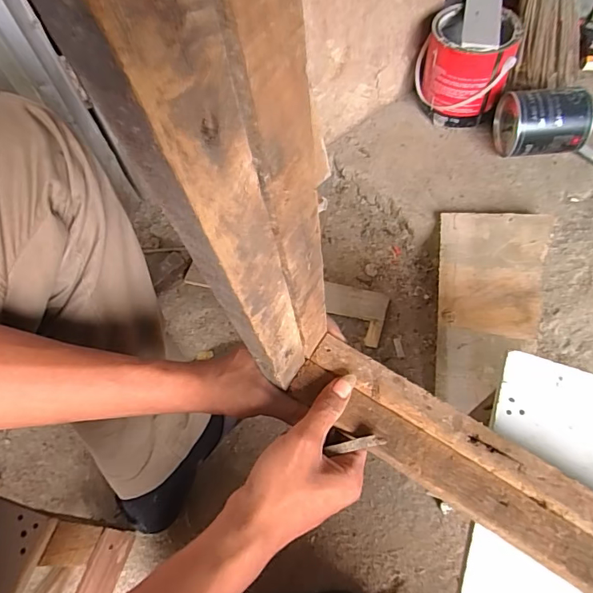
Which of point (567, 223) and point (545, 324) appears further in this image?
point (567, 223)

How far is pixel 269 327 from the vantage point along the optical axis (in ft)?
0.825

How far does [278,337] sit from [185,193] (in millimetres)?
152

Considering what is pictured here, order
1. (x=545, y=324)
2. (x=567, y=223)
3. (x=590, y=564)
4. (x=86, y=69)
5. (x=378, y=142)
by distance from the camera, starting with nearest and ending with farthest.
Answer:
(x=86, y=69) → (x=590, y=564) → (x=545, y=324) → (x=567, y=223) → (x=378, y=142)

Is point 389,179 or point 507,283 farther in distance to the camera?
point 389,179

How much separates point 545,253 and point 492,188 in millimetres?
161

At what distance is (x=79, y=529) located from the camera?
469 millimetres

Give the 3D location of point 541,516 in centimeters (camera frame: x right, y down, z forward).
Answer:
(17.3, 15.4, 31.2)

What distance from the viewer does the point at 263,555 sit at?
0.284 meters

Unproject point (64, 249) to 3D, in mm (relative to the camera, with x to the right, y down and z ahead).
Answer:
(-205, -41, 399)

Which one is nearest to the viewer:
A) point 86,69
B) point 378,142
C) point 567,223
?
point 86,69

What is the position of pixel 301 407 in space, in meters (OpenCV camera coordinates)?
(0.004, 0.088, 0.356)

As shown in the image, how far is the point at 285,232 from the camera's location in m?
0.202

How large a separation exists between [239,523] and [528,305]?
0.556m

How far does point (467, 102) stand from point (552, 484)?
2.327ft

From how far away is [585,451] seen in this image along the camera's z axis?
1.165 feet

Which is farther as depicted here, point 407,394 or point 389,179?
point 389,179

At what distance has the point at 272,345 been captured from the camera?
273mm

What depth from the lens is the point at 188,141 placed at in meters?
0.121

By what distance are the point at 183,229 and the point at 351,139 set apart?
0.784 m

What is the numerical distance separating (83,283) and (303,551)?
42.4 cm

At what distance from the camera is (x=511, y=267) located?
0.692 meters

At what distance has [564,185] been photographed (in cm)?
78.0
